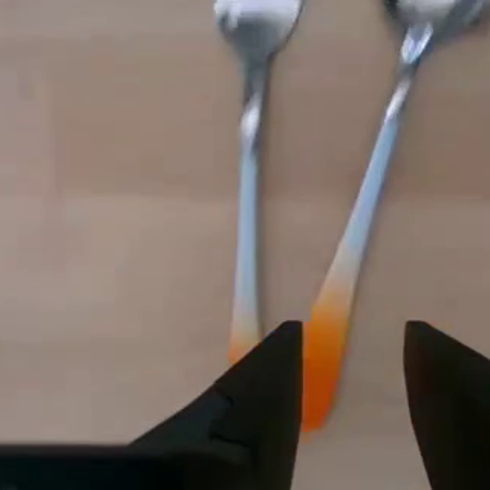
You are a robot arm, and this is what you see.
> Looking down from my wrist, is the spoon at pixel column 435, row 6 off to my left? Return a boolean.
false
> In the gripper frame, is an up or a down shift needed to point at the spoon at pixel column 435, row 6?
up
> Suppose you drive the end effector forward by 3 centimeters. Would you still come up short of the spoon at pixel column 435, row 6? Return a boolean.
true
